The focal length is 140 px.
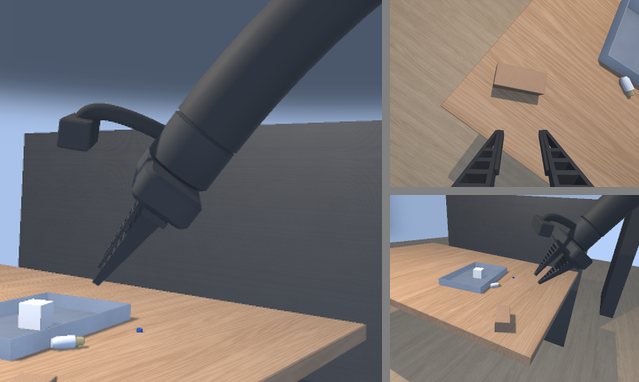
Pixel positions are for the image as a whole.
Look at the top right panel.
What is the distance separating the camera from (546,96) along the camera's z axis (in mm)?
277

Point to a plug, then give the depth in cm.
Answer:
(627,86), 30.6 cm

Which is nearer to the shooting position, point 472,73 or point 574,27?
point 472,73

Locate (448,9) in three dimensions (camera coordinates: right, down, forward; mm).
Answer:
(-455, -575, 941)

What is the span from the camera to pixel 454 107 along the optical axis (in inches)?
9.37

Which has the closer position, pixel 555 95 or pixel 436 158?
pixel 555 95

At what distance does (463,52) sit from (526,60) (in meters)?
0.781

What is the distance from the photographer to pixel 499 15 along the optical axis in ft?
3.338

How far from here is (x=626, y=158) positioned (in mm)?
301

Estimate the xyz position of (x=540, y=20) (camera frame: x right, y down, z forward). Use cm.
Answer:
(5.5, -15.6, 29.4)

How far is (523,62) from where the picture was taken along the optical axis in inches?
10.82

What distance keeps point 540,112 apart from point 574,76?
0.110m

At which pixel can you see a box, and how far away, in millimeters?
[519,79], 235 millimeters

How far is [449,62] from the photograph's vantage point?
0.905 meters

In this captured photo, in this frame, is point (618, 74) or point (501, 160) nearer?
point (618, 74)

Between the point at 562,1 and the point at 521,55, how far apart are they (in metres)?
0.168

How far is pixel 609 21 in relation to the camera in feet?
1.099

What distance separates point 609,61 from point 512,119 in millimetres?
249

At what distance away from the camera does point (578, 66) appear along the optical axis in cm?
30.1
